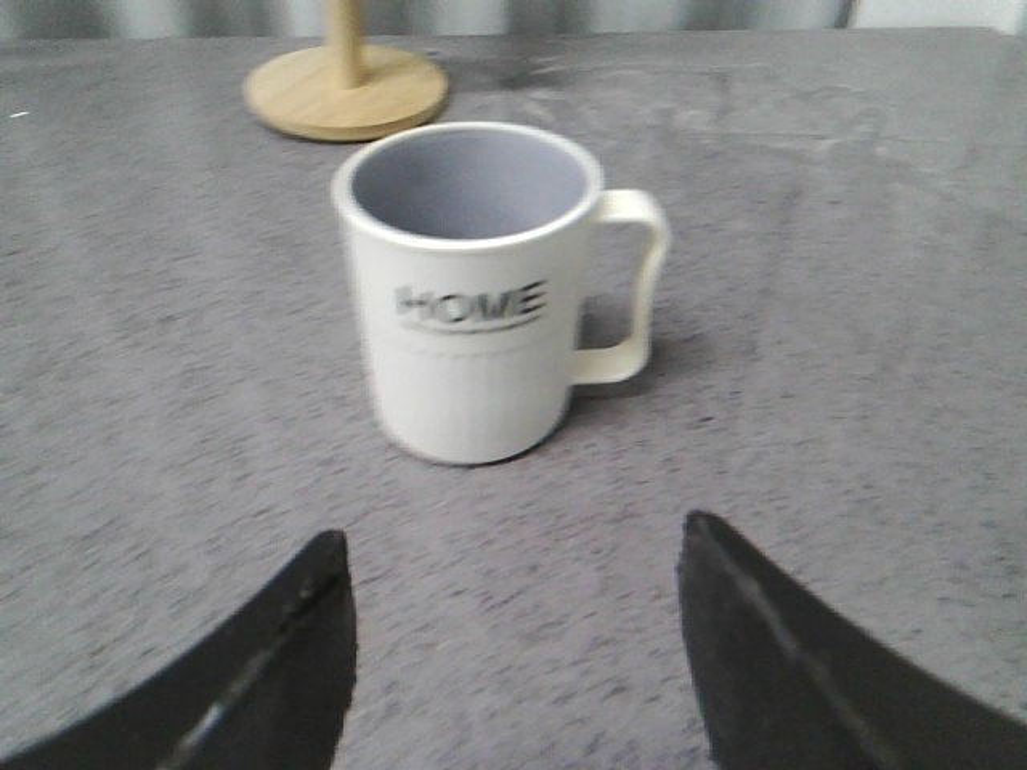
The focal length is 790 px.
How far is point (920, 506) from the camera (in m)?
0.274
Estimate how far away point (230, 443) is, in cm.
29.4
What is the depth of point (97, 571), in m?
0.251
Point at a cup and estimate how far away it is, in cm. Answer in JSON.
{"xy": [469, 220], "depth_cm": 29.9}
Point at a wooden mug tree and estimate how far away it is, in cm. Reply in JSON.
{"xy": [344, 89], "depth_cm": 51.0}
